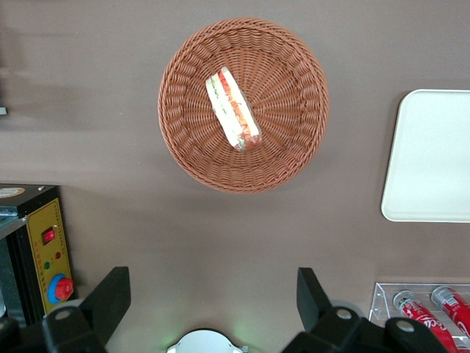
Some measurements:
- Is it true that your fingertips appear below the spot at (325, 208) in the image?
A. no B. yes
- B
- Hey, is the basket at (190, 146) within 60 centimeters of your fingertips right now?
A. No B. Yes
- B
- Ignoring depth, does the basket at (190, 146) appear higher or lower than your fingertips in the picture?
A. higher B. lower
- A
